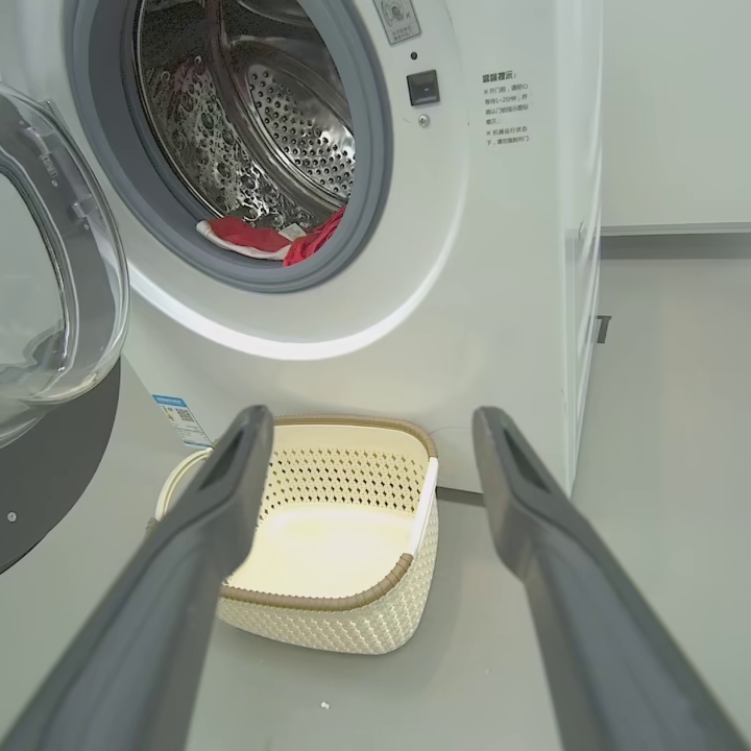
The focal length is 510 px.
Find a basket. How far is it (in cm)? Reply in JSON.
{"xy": [359, 549], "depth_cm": 58.5}
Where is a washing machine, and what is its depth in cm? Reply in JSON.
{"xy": [220, 100], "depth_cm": 64.8}
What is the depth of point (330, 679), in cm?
47.8
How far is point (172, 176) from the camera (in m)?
0.556
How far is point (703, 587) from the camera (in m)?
0.452
